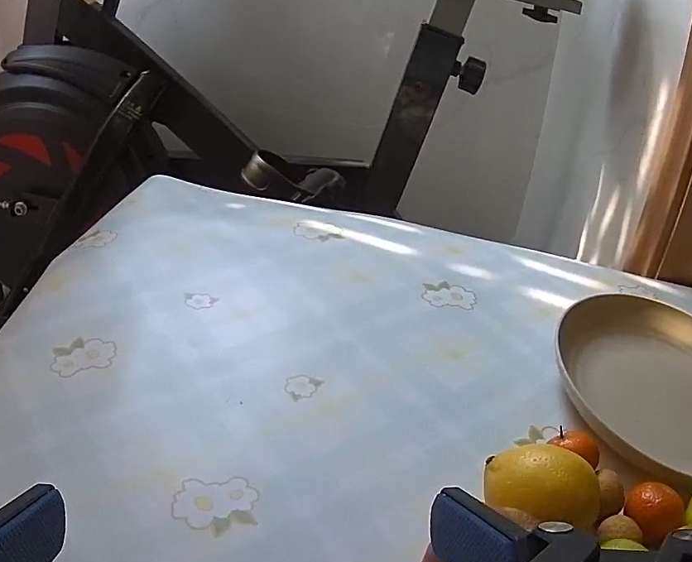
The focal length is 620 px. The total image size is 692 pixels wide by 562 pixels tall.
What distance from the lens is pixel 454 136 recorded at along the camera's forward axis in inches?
45.84

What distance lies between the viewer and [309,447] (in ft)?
1.113

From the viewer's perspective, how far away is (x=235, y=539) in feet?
0.927

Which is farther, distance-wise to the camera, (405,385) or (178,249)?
(178,249)

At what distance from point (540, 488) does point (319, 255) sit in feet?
0.971

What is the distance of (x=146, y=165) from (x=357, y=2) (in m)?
0.486

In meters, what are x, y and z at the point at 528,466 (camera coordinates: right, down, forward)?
(0.091, 0.087, 0.283)

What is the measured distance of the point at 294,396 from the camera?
37.3 centimetres

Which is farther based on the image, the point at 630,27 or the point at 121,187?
the point at 121,187

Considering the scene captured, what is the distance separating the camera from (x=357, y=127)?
1.173 meters

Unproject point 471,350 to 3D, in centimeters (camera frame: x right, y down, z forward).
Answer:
(9.0, 4.8, 43.4)

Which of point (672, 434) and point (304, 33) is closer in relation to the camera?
point (672, 434)

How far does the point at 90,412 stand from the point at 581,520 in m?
0.279

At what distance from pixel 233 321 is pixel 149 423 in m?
0.111

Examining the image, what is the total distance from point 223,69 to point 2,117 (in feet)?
1.410

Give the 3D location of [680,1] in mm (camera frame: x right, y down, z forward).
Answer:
(378, -313, 560)

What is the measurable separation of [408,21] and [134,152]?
21.33 inches

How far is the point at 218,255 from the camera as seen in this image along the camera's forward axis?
0.501 meters

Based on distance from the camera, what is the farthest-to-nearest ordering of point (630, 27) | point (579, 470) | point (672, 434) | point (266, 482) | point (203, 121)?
point (203, 121), point (630, 27), point (672, 434), point (266, 482), point (579, 470)

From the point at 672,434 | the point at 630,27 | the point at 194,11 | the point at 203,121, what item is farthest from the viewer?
the point at 194,11

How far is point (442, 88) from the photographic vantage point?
842mm

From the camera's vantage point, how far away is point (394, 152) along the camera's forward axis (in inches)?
35.40

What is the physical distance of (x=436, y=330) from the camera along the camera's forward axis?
44.7cm
